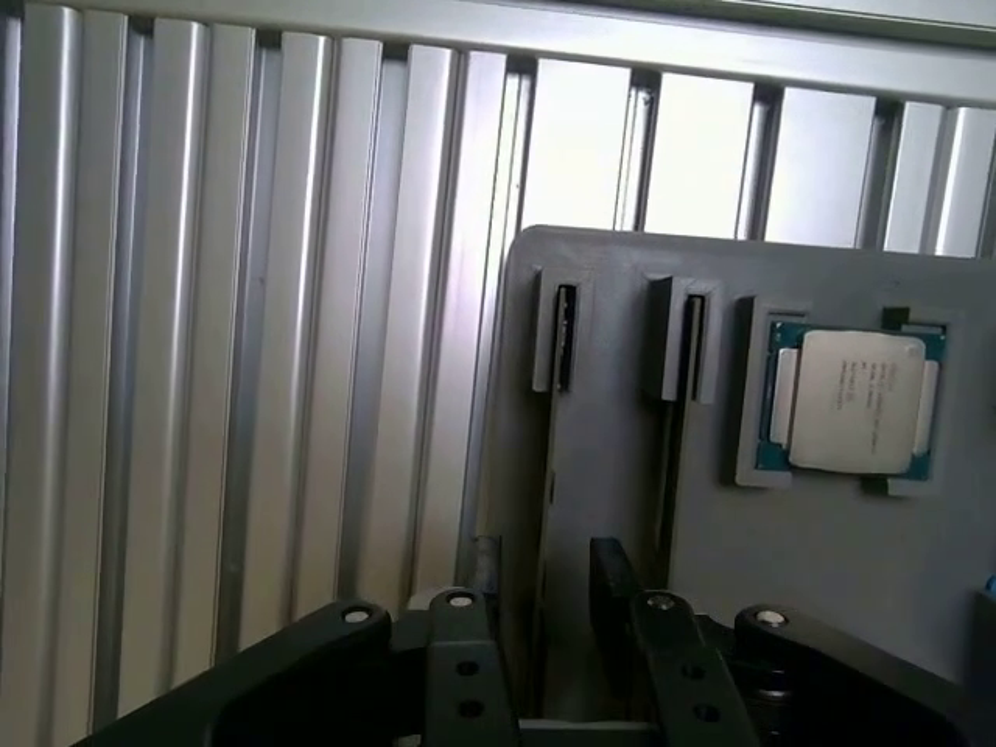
Which side of the processor chip at (856, 397), right or left as the camera sees it, would you poke so that it slides farther from the ram?
Answer: left
To slide the processor chip at (856, 397) toward the ram, which way do I push it, right or left, from the camera's view?
Answer: left
